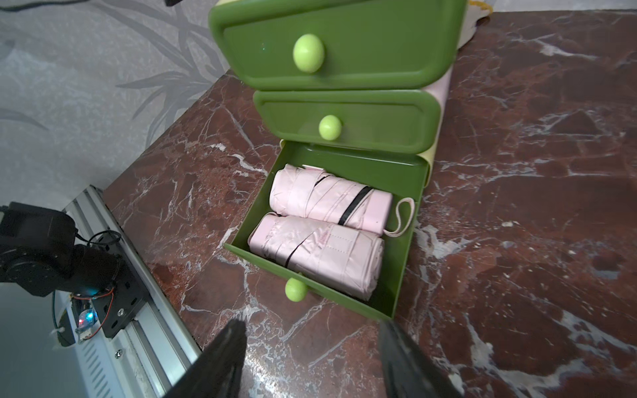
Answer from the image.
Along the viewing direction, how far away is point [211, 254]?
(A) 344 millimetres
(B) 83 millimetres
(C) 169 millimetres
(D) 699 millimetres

A

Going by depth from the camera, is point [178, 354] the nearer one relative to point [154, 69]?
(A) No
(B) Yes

B

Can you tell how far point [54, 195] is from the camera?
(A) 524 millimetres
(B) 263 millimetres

A

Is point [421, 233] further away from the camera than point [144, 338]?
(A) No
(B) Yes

A

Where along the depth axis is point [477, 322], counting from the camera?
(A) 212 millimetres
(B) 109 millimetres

A

